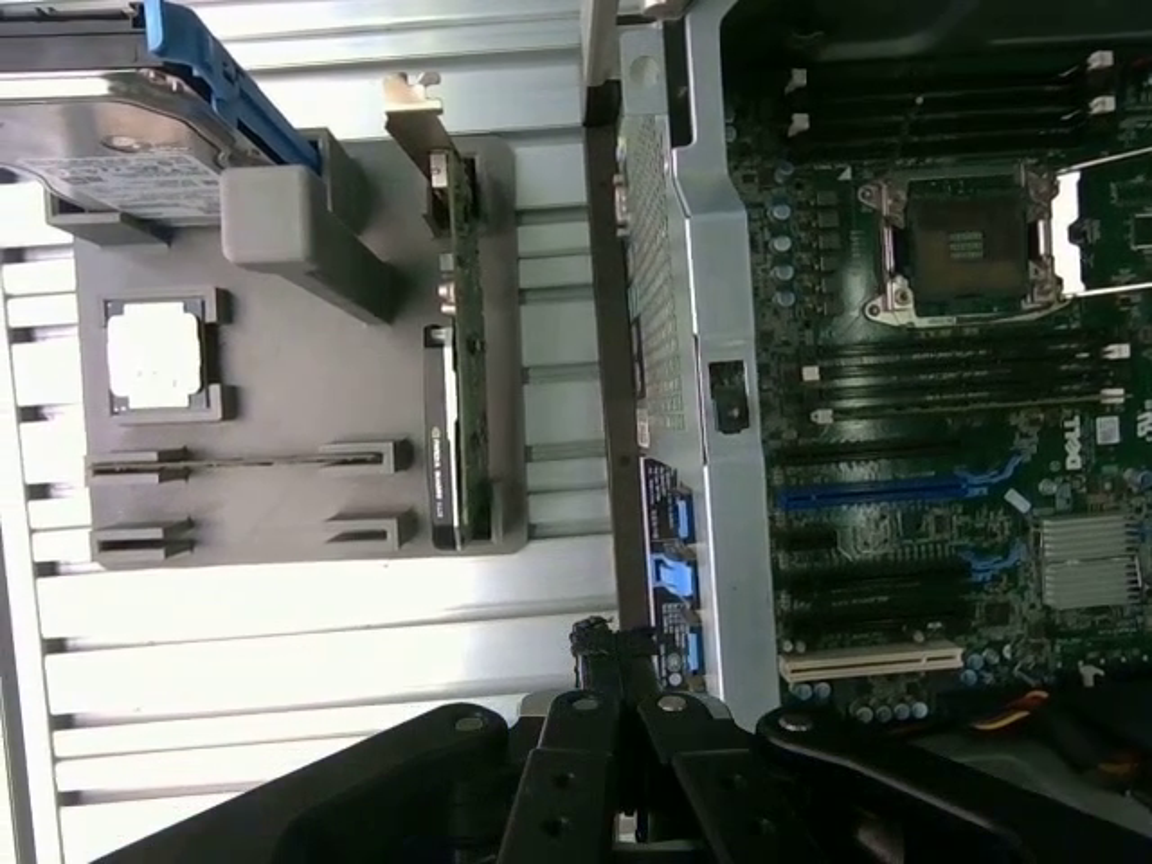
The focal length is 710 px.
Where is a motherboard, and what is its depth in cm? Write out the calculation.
Location: (935, 416)
Opposite edges: (937, 60), (978, 694)
Size in pixels = √((978 − 937)² + (694 − 60)²) = 635 px
Actual size ≈ 30.9 cm
Distance = focal length × actual size ÷ size in pixels = 710 × 30.9 ÷ 635 = 34.5 cm
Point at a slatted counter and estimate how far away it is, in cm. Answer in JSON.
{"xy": [270, 666], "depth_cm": 36.3}
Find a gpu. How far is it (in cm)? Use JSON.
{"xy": [458, 416], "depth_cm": 28.0}
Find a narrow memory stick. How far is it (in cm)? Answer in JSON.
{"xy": [236, 463], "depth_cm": 33.1}
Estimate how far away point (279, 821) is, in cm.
7.8
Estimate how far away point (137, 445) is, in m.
0.349
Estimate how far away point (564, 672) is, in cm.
36.5
